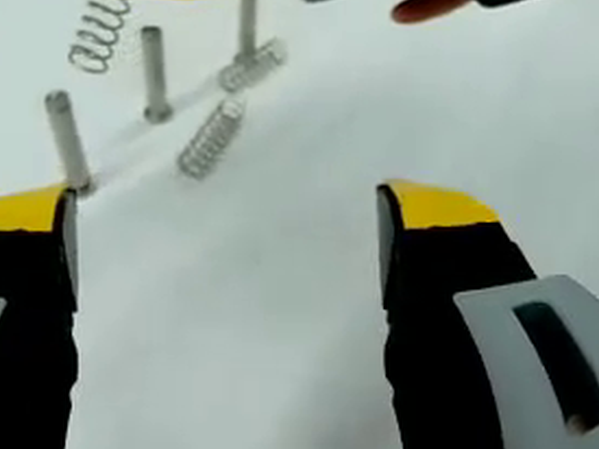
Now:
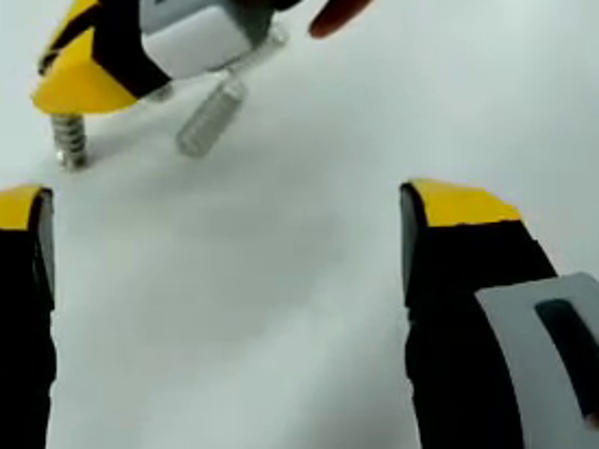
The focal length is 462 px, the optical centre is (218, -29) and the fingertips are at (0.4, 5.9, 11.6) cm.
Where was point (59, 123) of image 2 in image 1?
[63, 147]
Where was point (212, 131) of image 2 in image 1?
[213, 150]
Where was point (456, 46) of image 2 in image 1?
[459, 53]
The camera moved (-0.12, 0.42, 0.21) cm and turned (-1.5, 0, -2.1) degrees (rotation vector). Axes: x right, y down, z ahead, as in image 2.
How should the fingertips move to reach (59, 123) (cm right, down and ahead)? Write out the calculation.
In image 1: (63, 147)
Lens distortion: too large to triangulate
Estimated depth ≈ 18.7 cm
Right of the camera ≈ -7.0 cm
Down from the camera ≈ 6.7 cm
Offset = (right, down, depth) - fingertips = (-7.0, 6.7, 18.7) - (0.4, 5.9, 11.6) = (-7.4, 0.8, 7.1) cm
Between the fingers? no
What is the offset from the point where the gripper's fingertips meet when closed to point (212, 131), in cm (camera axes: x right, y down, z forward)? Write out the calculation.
In image 1: (213, 150)
Lens distortion: small
With the camera's turn undone = (213, 150) rotated by (1.5, 0, 2.1) degrees = (207, 136)
Shift in x = 207 - 212 = -5 px, too small to triangulate
Estimated depth ≈ 22.3 cm
Right of the camera ≈ -0.3 cm
Down from the camera ≈ 8.0 cm
Offset = (right, down, depth) - fingertips = (-0.3, 8.0, 22.3) - (0.4, 5.9, 11.6) = (-0.7, 2.1, 10.7) cm
Between the fingers? no
